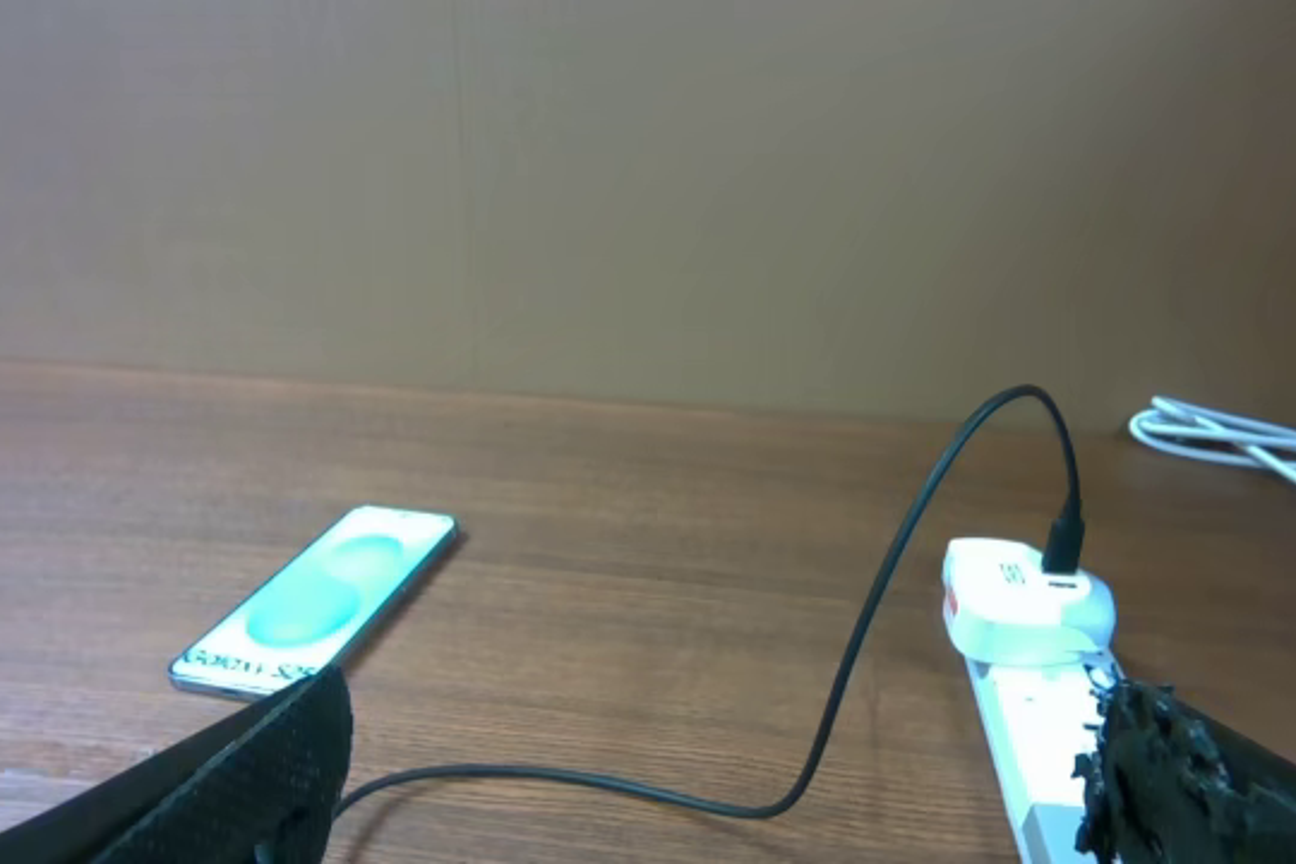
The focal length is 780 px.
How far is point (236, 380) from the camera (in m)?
0.633
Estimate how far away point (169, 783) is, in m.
0.066
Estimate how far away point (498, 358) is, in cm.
62.9
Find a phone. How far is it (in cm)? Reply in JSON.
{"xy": [294, 627], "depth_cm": 36.2}
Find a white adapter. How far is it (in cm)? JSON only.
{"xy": [1030, 620], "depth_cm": 32.9}
